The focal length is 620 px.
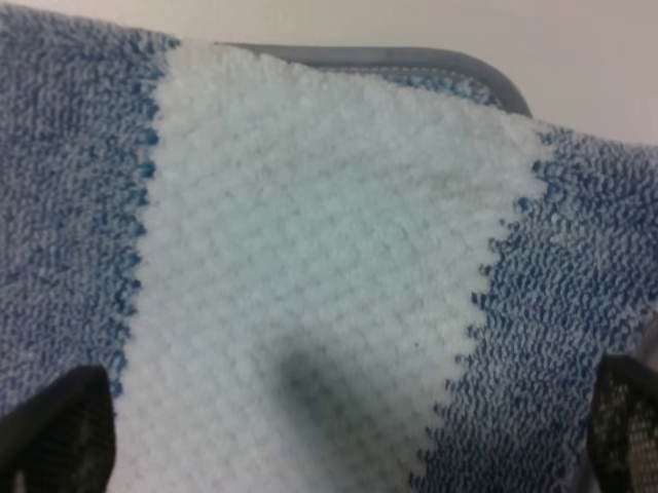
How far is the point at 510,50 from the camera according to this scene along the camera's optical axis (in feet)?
0.58

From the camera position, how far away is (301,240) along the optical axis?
0.17 m

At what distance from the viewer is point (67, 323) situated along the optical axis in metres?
0.17

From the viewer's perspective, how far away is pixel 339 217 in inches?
6.41

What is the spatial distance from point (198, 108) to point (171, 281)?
1.84 inches

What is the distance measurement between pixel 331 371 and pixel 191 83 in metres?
0.08

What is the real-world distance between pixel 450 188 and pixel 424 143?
14 millimetres

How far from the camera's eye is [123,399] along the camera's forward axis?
0.583 ft

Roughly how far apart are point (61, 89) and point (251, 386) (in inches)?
3.64

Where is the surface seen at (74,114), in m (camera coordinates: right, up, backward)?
(-0.066, 0.034, -0.162)

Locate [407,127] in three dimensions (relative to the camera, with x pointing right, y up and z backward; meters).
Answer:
(0.019, 0.029, -0.153)

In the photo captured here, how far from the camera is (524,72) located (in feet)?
0.59

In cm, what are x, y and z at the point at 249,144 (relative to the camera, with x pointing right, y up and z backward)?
(-2.1, 2.6, -15.8)

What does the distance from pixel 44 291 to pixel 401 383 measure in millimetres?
100

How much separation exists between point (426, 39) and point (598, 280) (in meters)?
0.08

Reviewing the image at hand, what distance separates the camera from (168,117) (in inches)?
6.21

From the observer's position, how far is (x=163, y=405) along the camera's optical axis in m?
0.18

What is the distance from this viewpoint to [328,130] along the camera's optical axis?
0.15m
